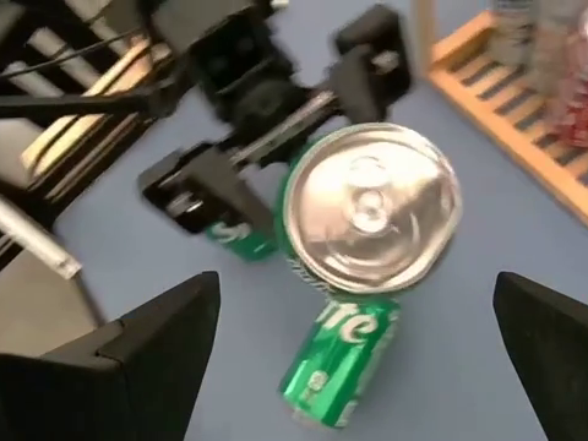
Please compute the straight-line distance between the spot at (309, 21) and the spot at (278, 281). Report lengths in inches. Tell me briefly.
Looks like 14.6 in.
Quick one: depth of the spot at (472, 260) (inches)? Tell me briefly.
14.1 in from the camera.
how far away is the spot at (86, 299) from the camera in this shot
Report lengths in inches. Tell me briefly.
Roughly 20.7 in from the viewpoint.
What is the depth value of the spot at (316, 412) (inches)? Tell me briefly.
Close to 11.7 in.
